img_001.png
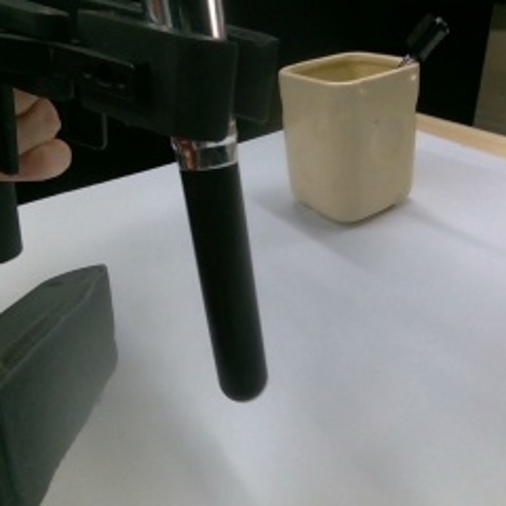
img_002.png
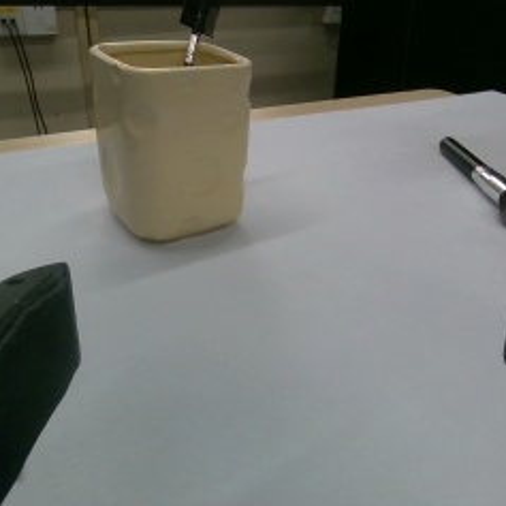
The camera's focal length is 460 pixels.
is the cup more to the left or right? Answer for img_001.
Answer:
Right.
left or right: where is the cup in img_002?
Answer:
Left.
